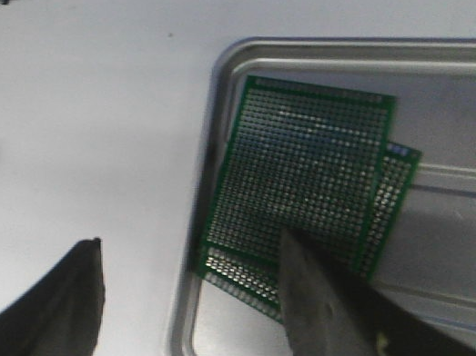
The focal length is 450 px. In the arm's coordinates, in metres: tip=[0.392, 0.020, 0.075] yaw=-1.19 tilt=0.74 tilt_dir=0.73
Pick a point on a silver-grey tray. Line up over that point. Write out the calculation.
Silver-grey tray: pixel (426, 273)
Where the gripper would land: (244, 278)
Offset right in the picture ≈ 0.064 m
Offset up in the picture ≈ 0.000 m
Picture right, in the arm's axes = (cos(yaw), sin(yaw)) = (cos(-1.19), sin(-1.19)) = (0.372, -0.928)
Picture up, in the arm's axes = (-sin(yaw), cos(yaw)) = (0.928, 0.372)
Move = offset right × picture right + offset up × picture up = 0.064 × (0.372, -0.928) + 0.000 × (0.928, 0.372) = (0.024, -0.059) m
Goal = tip + move = (0.392, 0.020) + (0.024, -0.059) = (0.416, -0.039) m
Distance to move = √(0.024² + (-0.059)²) = 0.064 m
Lined up to begin with (within 0.02 m)? 0.064 ≥ 0.02, so no
